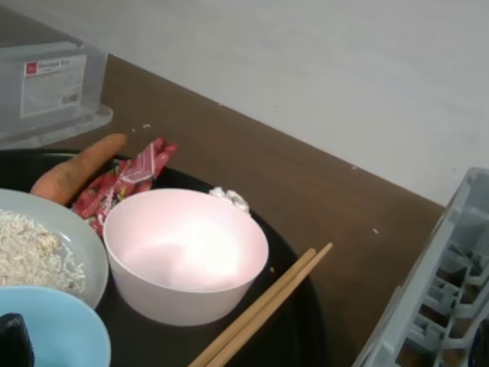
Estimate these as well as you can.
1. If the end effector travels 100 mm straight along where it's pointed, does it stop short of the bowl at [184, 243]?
Yes.
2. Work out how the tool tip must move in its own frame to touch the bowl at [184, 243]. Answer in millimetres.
52 to the left / 144 down / 254 forward
